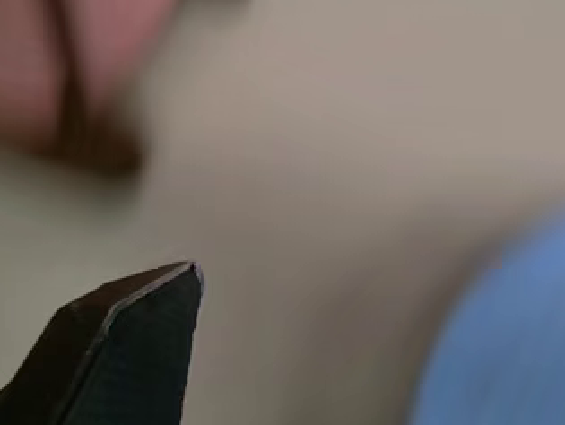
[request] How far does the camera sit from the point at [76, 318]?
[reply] About 7.6 cm.
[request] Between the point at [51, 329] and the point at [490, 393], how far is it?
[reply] About 13.0 cm.
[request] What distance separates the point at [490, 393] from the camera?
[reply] About 17.5 cm.
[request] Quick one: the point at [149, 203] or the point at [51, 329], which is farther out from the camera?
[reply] The point at [149, 203].
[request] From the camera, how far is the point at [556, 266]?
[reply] About 18.9 cm.
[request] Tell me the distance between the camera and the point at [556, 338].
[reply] About 18.3 cm.
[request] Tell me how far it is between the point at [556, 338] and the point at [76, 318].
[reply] About 14.4 cm.
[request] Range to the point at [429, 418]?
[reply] About 17.2 cm.
